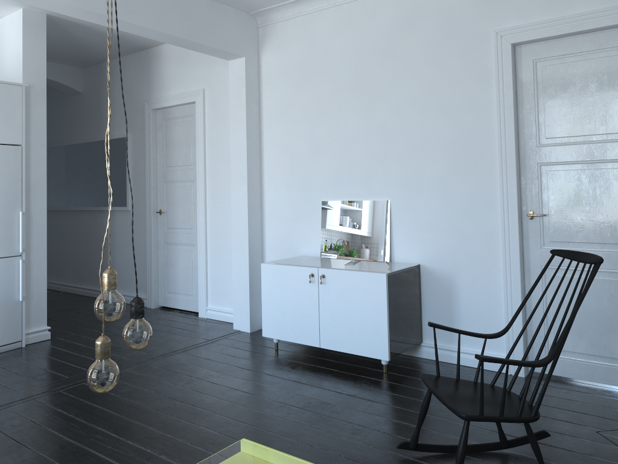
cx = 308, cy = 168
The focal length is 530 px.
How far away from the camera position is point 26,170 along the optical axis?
4916mm

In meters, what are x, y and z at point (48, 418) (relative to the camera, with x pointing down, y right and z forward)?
(1.51, -1.57, 3.21)

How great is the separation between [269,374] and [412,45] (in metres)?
2.77

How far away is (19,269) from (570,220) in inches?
179

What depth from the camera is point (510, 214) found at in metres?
3.78

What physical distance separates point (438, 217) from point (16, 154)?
3.72 meters

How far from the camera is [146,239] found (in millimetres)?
6336

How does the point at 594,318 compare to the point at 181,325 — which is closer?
the point at 594,318

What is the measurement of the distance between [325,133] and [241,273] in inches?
62.9

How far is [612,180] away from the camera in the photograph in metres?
3.47

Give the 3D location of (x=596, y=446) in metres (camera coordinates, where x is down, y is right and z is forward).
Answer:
(1.41, 1.46, 2.70)

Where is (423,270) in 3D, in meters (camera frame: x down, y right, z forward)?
(0.81, 0.91, 4.21)

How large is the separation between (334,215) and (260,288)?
114 centimetres

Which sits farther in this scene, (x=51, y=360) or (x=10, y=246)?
(x=10, y=246)

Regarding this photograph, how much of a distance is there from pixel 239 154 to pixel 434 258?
2.13m

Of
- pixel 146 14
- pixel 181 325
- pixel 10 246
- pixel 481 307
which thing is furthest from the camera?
pixel 181 325

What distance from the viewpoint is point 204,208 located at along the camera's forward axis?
573cm

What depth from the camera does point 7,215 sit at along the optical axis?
4.68 m

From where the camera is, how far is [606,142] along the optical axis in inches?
138

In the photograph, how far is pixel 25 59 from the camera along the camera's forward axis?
495 centimetres

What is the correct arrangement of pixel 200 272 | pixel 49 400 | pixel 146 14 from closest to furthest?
1. pixel 49 400
2. pixel 146 14
3. pixel 200 272

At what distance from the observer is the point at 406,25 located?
4341mm

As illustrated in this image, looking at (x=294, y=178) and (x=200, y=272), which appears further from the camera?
(x=200, y=272)
